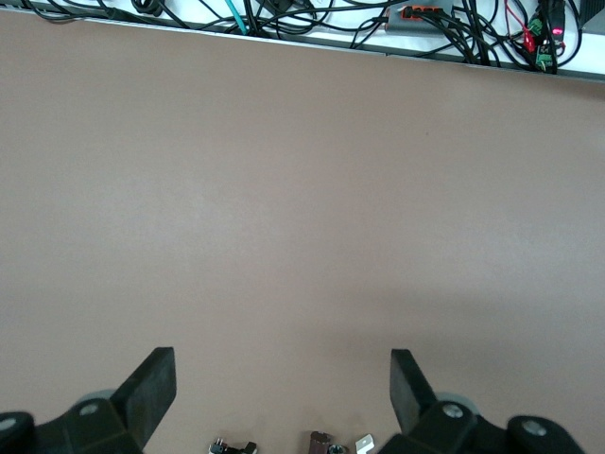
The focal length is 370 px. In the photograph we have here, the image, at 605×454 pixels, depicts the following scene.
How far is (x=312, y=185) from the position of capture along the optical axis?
0.56 meters

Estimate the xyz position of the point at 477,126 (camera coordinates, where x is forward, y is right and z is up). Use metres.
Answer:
(0.567, 0.269, 0.163)

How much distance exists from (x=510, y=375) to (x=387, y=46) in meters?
0.54

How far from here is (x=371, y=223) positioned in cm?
55.6

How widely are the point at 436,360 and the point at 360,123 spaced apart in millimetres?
376

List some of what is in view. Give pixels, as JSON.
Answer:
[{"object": "white curved strip", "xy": [365, 444]}]

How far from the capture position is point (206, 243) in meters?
0.55

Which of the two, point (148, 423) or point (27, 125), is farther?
point (27, 125)

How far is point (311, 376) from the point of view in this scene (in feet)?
1.77

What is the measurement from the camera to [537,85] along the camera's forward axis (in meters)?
0.57

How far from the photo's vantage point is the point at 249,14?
1.851 feet

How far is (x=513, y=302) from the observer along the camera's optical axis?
55.0cm

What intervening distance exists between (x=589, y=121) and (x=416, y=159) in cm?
28.2

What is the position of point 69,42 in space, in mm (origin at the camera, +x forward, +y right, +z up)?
(567, -368, 295)

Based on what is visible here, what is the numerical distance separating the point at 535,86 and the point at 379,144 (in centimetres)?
26.7

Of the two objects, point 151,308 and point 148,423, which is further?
point 151,308

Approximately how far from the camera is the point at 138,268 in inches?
21.54
